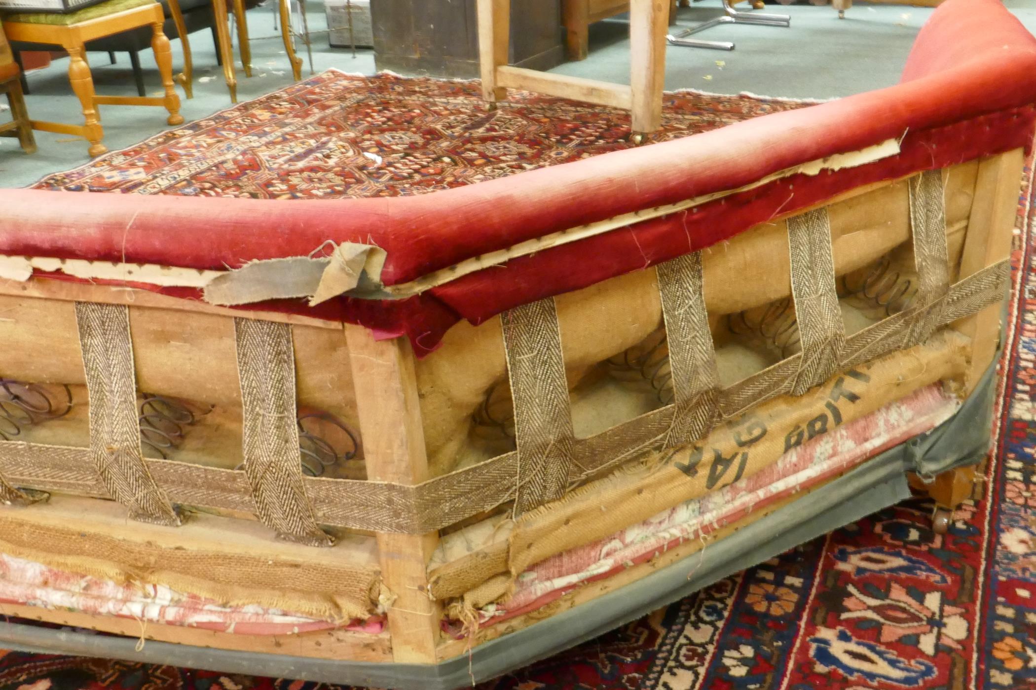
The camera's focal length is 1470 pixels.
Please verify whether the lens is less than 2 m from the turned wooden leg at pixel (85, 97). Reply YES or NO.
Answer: NO
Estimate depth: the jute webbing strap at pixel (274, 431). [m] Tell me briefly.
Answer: Maybe 1.84 m.
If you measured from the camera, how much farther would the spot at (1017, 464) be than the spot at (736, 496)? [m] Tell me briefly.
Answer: The spot at (1017, 464) is farther by 0.54 m.
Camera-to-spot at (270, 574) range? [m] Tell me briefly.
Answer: It's about 1.92 m away.
